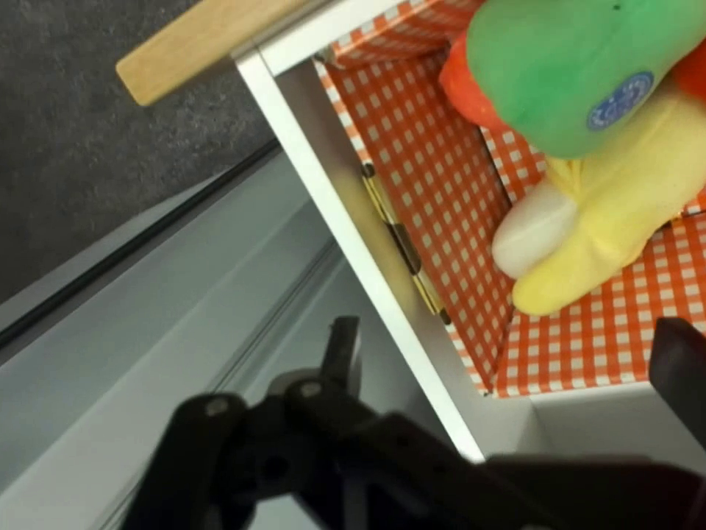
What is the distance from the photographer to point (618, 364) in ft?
0.79

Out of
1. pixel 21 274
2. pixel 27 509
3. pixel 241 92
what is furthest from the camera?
pixel 21 274

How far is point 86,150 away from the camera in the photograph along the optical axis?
1512 mm

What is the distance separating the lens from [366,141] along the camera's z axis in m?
0.23

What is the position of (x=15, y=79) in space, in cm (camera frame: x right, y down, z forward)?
(-85.9, -47.4, 146.3)

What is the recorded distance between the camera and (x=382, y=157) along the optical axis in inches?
9.15

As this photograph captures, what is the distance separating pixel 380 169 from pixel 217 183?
1.993 ft

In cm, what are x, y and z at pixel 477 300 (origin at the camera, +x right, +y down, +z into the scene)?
(6.5, 1.8, 27.4)

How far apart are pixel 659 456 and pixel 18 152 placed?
1754 mm

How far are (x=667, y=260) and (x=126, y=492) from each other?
0.29 meters

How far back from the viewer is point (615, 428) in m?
0.38

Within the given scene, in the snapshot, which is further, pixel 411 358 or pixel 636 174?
pixel 411 358

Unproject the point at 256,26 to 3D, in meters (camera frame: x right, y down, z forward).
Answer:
(-0.033, -0.081, 0.188)

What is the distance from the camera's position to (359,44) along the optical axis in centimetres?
20.6

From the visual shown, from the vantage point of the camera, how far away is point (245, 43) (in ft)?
0.67

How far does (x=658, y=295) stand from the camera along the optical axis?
253 millimetres

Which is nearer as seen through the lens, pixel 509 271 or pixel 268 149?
pixel 509 271

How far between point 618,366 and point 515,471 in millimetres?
179

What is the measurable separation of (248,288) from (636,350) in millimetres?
228

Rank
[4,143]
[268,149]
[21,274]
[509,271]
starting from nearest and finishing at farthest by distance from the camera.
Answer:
[509,271] → [268,149] → [4,143] → [21,274]

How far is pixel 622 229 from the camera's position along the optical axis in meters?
0.24

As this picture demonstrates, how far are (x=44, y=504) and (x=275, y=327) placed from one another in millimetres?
160

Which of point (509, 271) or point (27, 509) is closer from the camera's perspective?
point (27, 509)
